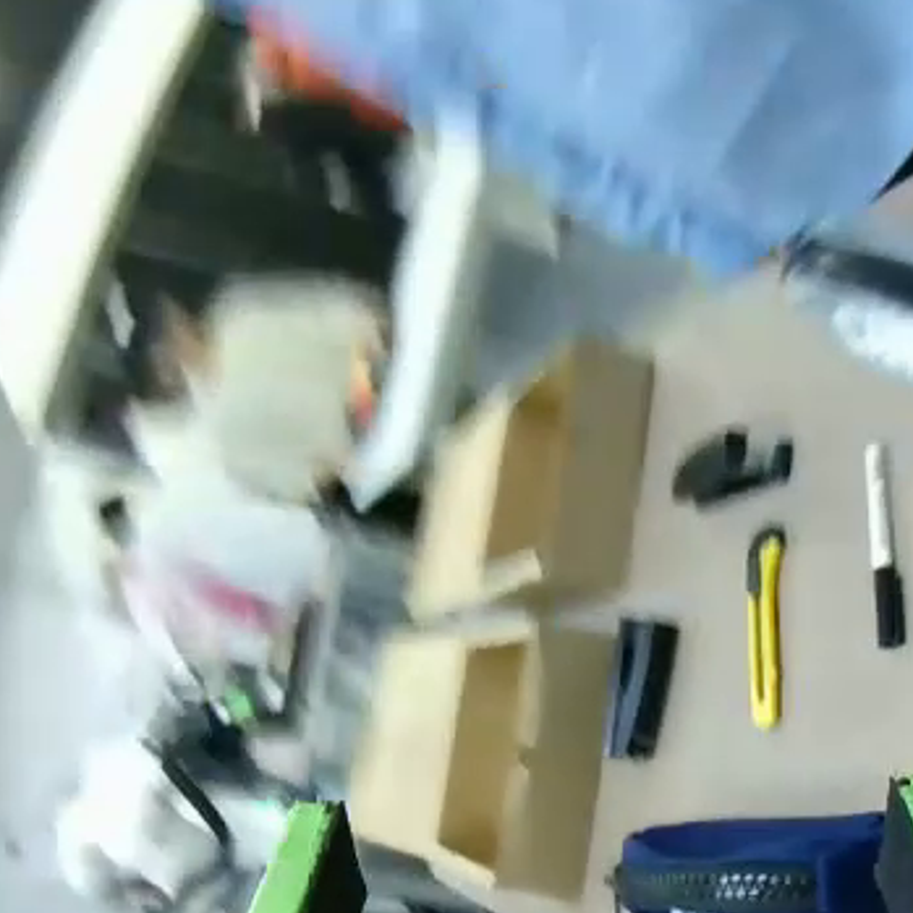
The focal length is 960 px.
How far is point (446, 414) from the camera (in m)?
2.13
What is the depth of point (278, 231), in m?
5.04
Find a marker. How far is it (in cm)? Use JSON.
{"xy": [882, 542], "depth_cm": 56.2}
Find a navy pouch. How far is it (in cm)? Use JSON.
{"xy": [752, 882], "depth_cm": 48.2}
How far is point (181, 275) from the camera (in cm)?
495.5
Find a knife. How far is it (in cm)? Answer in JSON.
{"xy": [767, 631], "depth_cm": 65.3}
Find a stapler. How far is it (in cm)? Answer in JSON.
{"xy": [647, 686], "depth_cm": 76.4}
